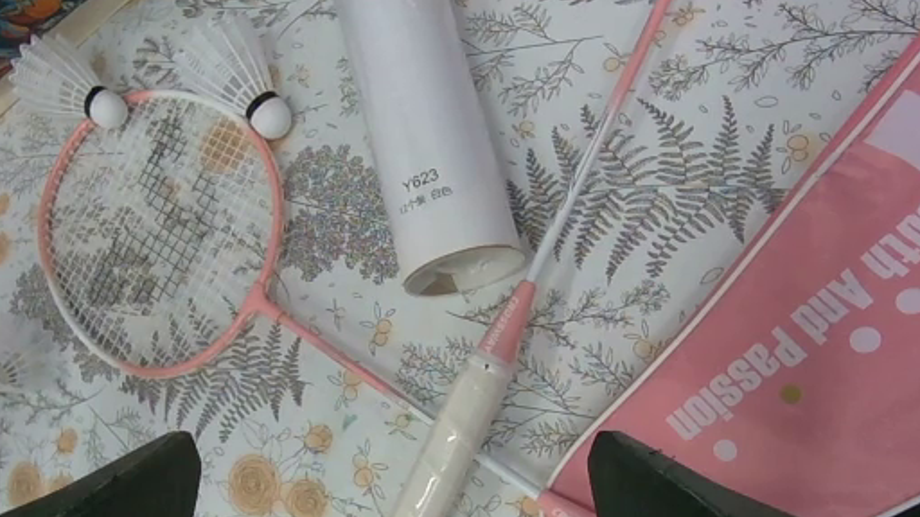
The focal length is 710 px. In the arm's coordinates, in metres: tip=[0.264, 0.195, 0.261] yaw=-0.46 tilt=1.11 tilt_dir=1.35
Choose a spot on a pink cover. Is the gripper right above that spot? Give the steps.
Pink cover: pixel (811, 388)
Where the gripper would land: (602, 473)
Offset right in the image ~ 0.099 m
Offset up in the image ~ 0.035 m
Image right, in the arm's axes = (cos(yaw), sin(yaw)) = (cos(-0.46), sin(-0.46)) = (0.896, -0.444)
Image up, in the arm's axes = (-sin(yaw), cos(yaw)) = (0.444, 0.896)
Move = offset right * image right + offset up * image up = 0.099 * (0.896, -0.444) + 0.035 * (0.444, 0.896) = (0.104, -0.013) m
Goal = tip + move = (0.264, 0.195) + (0.104, -0.013) = (0.368, 0.182) m
Length of the move = sqrt(0.104**2 + (-0.013)**2) = 0.105 m
Lined up (within 0.02 m)? 0.105 >= 0.02, so no
